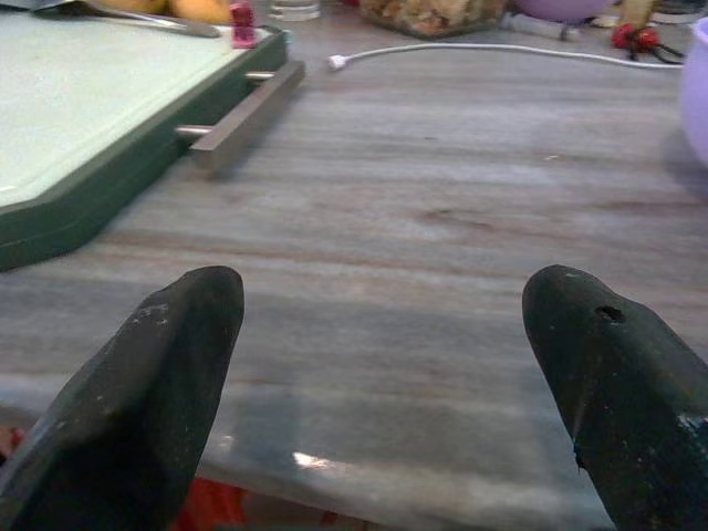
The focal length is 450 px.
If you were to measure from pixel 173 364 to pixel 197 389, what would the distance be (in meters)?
0.01

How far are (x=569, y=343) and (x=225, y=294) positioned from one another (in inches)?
2.69

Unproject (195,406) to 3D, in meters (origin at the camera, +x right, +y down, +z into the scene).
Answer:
(-0.027, 0.023, 0.075)

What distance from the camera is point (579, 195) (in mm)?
210

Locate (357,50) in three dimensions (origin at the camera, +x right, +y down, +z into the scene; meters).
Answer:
(-0.001, -0.188, 0.385)

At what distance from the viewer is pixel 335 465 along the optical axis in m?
0.11

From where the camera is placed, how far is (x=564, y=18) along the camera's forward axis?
1.559 ft

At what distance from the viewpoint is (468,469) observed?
0.370ft

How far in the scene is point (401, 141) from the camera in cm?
25.0

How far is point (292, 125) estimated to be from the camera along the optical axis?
26.5cm

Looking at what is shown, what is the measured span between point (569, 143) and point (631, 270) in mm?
110

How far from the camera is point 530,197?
20.8 centimetres

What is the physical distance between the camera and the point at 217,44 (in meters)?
0.32

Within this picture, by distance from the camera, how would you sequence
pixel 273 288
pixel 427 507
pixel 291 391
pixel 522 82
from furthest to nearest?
1. pixel 522 82
2. pixel 273 288
3. pixel 291 391
4. pixel 427 507

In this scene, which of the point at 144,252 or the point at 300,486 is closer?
the point at 300,486

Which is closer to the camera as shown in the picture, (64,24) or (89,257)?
(89,257)

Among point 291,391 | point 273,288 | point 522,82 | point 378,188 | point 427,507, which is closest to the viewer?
point 427,507

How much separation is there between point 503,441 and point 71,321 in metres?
0.14

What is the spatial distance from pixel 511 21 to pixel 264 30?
257 millimetres

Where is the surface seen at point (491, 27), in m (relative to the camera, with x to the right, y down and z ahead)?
(0.134, -0.244, 0.449)

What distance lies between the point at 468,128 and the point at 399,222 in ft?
0.35

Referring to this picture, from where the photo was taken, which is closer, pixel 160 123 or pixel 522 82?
pixel 160 123

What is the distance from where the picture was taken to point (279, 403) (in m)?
0.13
